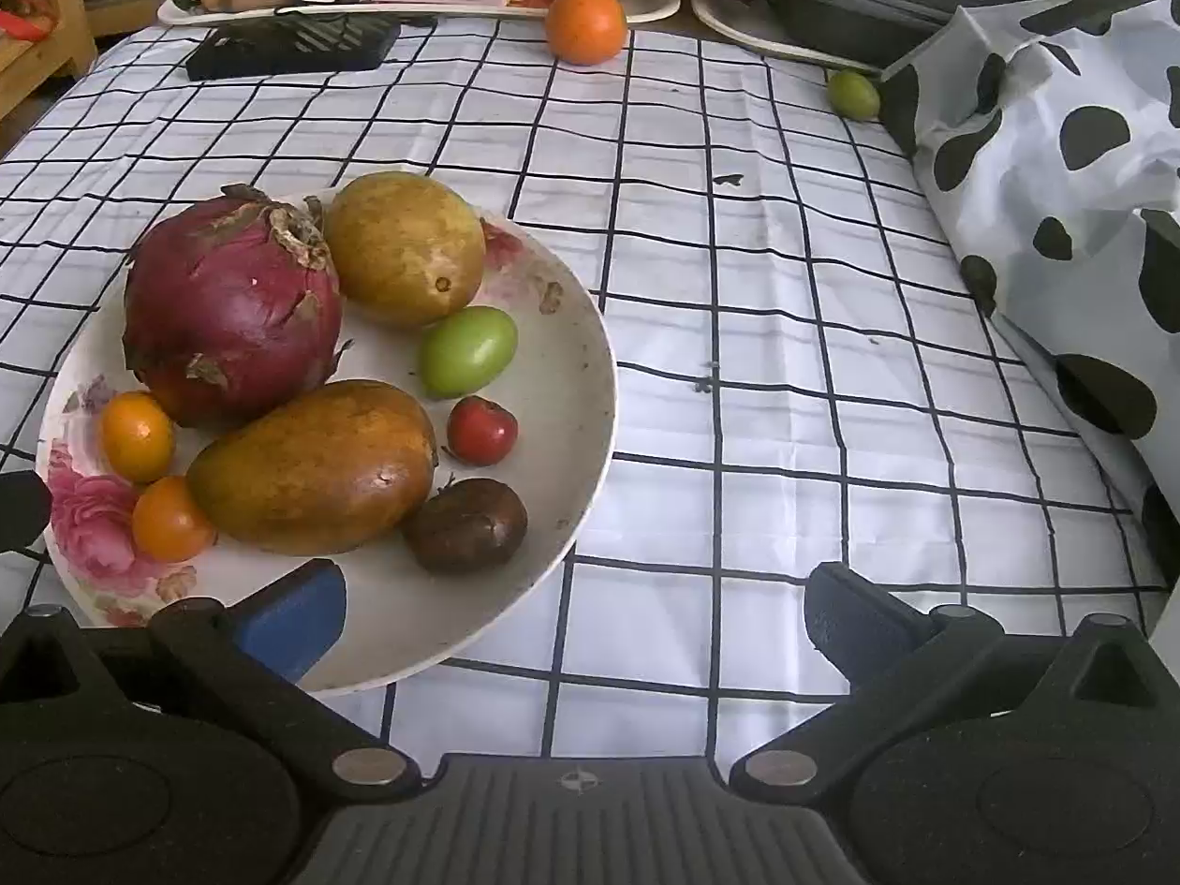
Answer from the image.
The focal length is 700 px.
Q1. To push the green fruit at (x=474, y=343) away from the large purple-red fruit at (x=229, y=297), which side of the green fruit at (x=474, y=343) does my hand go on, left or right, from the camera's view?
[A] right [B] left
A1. B

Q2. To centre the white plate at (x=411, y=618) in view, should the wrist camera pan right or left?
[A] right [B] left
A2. B

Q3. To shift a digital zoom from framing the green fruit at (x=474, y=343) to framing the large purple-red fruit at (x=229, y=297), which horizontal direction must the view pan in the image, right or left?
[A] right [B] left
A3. B

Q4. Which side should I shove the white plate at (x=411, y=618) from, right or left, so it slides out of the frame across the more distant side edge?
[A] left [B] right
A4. A

